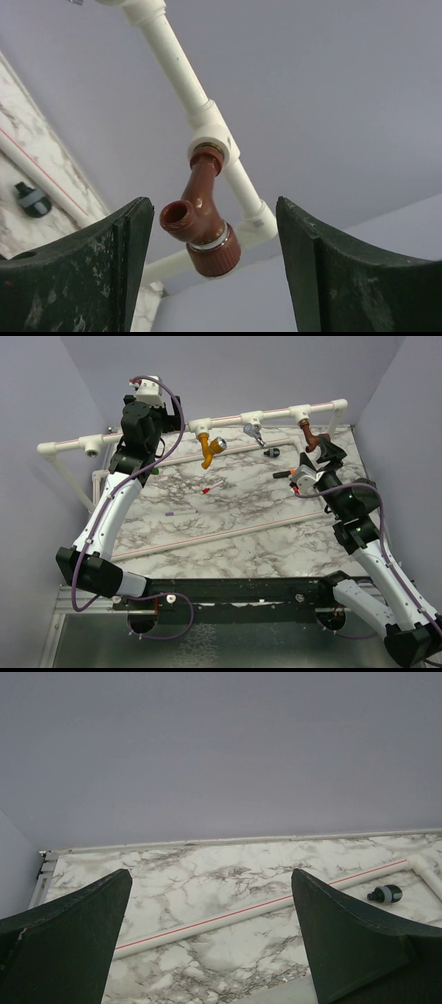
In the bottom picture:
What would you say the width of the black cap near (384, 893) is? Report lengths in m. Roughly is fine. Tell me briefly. Approximately 0.04 metres.
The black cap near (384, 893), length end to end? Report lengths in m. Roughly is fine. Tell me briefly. About 0.07 metres, I think.
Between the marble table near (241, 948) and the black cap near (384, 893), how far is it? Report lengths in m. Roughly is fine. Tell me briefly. Around 0.31 metres.
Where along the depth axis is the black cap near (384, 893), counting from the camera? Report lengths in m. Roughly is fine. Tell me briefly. The camera is 0.55 metres from the black cap near (384, 893).
